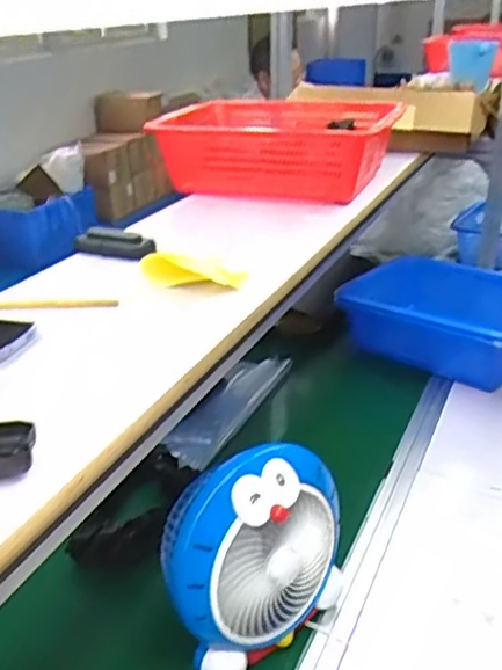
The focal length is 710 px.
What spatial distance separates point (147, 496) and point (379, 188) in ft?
2.031

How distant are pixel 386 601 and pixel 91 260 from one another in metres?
0.564

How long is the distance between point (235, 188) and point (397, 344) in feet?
1.442

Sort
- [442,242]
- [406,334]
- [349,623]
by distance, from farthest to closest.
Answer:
[442,242] → [406,334] → [349,623]

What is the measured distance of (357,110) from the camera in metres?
1.282

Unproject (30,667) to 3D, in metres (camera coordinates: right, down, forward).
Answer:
(-0.270, 0.408, 0.842)

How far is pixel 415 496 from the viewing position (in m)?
1.012

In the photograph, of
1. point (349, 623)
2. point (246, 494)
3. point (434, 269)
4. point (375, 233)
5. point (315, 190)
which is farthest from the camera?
point (375, 233)

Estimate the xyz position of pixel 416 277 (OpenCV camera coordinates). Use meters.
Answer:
(0.330, -0.114, 1.431)

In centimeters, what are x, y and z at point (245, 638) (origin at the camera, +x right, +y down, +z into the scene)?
(-0.6, 32.8, 75.0)

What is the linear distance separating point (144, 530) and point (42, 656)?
0.205m

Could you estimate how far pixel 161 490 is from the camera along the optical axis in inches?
40.16

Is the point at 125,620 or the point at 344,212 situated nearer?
the point at 125,620

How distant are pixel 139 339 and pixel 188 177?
45.7 cm

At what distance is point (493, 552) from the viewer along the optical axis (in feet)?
2.965

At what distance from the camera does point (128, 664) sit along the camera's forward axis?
2.829ft

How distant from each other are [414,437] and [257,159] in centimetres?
53.4

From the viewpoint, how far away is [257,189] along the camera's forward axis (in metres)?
1.164

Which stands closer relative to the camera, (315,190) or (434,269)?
(315,190)

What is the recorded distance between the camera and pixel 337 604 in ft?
2.788

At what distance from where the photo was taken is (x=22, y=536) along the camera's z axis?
0.456m

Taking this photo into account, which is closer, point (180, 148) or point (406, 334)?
point (180, 148)

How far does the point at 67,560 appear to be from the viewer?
2.949 ft
